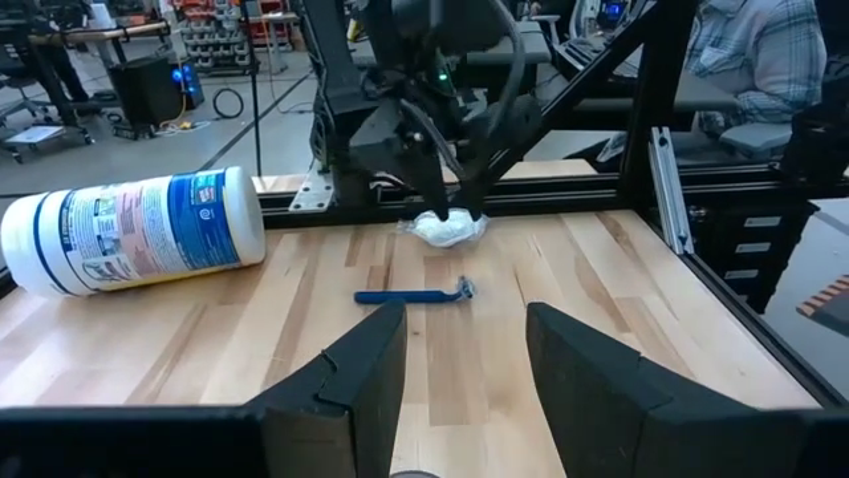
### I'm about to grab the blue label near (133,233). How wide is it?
3.6 inches

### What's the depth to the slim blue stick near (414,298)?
16.2 inches

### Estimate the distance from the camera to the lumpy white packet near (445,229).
18.6 inches

